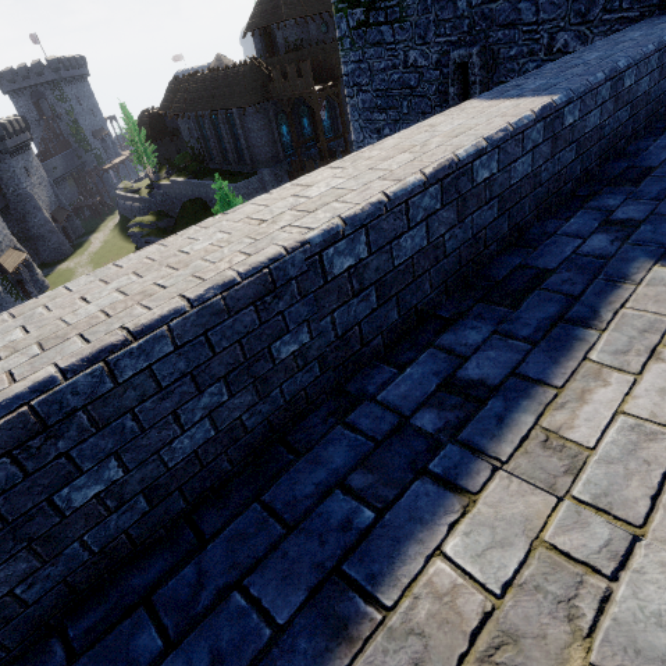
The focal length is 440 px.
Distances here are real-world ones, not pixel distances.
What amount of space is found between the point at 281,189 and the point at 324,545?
229 centimetres

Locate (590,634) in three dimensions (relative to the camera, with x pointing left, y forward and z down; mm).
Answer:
(-883, 1558, 1038)

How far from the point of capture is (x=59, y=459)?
5.51ft

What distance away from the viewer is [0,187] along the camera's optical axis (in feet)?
180

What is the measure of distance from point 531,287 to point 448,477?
6.20ft

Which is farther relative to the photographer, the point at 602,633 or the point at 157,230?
the point at 157,230

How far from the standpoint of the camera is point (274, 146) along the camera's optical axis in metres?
44.9

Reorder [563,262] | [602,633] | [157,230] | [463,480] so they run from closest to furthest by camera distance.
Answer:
1. [602,633]
2. [463,480]
3. [563,262]
4. [157,230]

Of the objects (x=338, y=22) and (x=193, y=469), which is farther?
(x=338, y=22)

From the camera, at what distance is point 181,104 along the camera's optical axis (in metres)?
49.6

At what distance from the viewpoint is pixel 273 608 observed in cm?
179

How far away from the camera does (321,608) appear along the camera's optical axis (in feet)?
5.80

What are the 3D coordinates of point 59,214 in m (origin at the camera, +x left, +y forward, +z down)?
(39.12, 62.32, -16.87)

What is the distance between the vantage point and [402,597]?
1.76 m

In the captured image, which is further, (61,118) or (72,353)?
(61,118)

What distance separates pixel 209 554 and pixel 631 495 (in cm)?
186

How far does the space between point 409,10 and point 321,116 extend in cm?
3481

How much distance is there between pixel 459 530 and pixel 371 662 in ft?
2.01

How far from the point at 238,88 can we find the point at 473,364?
154ft

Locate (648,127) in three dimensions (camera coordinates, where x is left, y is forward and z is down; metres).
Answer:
(-4.07, 5.89, -2.66)

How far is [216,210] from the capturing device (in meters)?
28.6

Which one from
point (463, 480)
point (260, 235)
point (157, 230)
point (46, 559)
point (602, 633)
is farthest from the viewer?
point (157, 230)

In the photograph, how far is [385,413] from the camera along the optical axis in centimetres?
255
